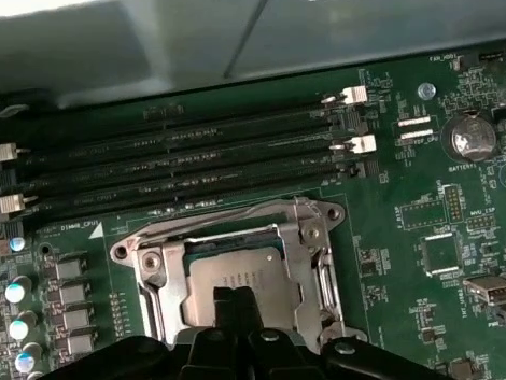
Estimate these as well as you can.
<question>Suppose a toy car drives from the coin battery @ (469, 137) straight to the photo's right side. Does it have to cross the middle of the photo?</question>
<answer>no</answer>
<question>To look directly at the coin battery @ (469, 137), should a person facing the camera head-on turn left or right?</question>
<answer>left</answer>
